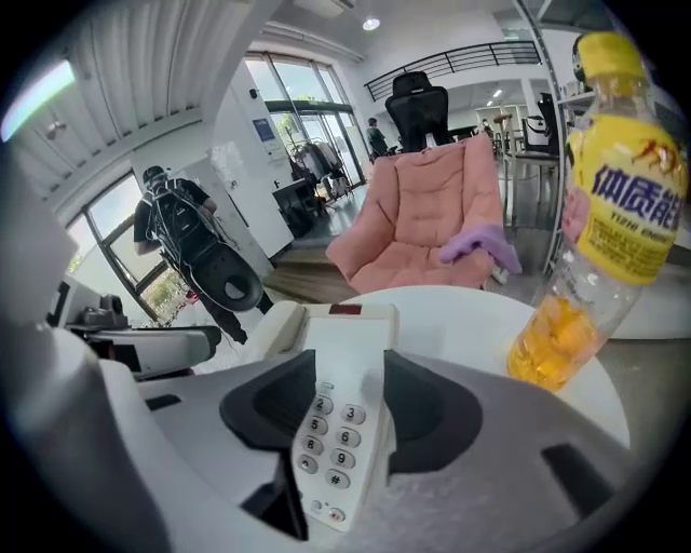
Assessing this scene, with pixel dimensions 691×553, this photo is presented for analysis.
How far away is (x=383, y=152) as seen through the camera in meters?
2.969

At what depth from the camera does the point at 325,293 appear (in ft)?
4.483

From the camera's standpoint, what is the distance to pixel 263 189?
2.032 meters

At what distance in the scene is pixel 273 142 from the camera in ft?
7.807

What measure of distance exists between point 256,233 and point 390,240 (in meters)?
1.900

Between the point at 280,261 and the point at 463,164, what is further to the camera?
the point at 280,261

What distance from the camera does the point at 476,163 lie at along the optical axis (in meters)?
0.489

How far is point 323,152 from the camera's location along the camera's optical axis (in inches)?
114.95

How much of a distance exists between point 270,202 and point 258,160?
956mm

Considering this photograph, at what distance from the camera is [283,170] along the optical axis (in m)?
2.617

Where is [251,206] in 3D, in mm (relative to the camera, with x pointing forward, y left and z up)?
(1926, 1284, 840)

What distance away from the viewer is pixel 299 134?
9.923 ft

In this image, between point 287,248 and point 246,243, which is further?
point 287,248

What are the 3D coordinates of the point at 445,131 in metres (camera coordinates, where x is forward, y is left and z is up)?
(0.972, -0.816, 1.140)

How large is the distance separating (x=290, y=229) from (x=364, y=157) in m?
4.007

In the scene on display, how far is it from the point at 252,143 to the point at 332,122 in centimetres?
294.3

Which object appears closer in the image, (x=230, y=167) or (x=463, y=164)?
(x=463, y=164)
